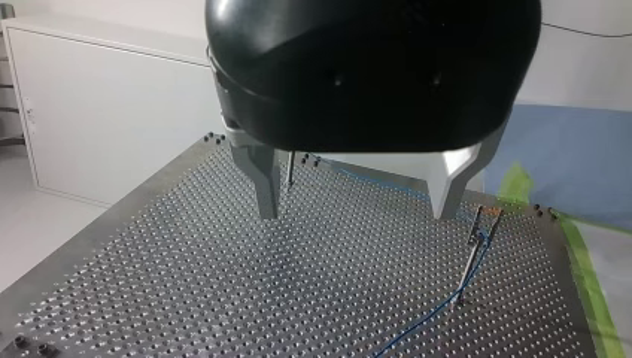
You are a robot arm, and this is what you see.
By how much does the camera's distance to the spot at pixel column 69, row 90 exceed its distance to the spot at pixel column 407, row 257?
951 mm
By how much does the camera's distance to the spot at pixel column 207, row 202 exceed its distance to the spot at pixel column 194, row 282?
191 mm
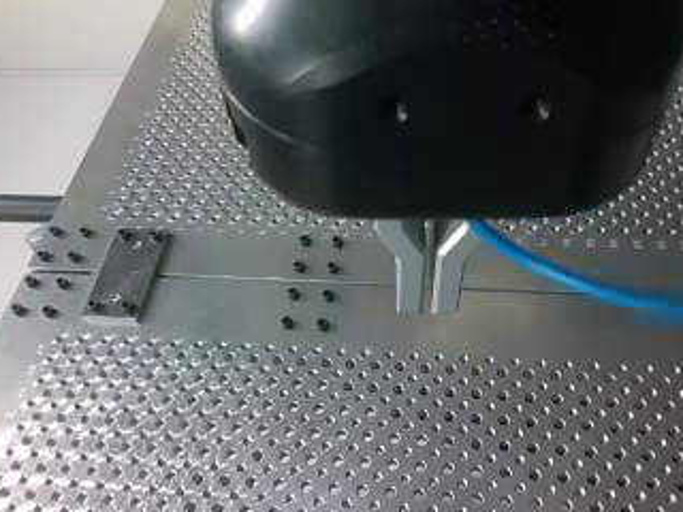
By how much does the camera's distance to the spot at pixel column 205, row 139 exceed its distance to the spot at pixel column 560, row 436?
245 mm
